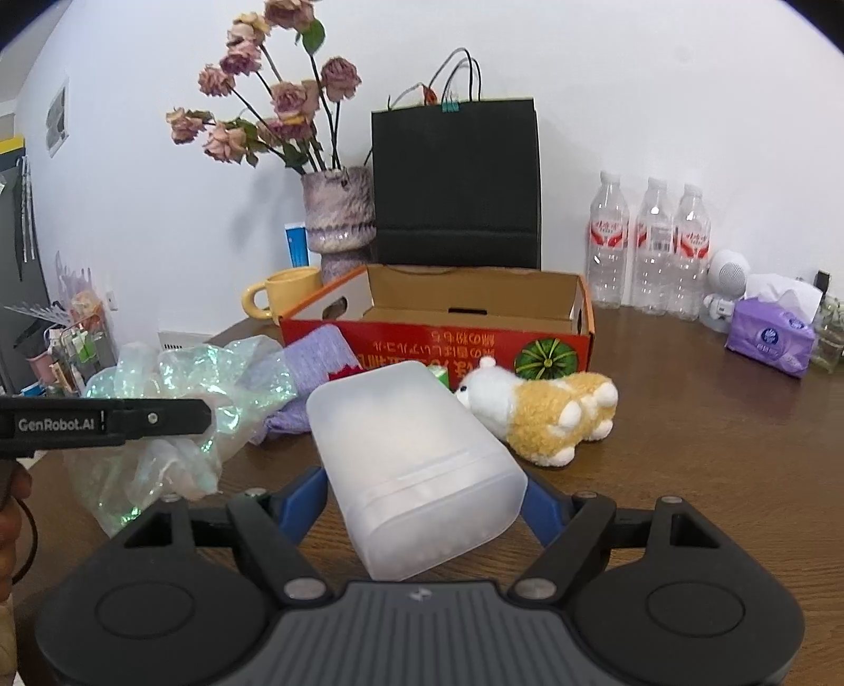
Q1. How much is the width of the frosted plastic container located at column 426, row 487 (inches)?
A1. 2.1 inches

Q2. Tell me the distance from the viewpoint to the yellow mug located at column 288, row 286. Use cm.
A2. 57.3 centimetres

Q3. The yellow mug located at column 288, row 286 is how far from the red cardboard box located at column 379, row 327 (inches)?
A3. 10.6 inches

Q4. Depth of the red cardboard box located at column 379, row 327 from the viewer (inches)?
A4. 15.0 inches

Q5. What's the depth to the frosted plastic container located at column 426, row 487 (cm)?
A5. 11.3 centimetres

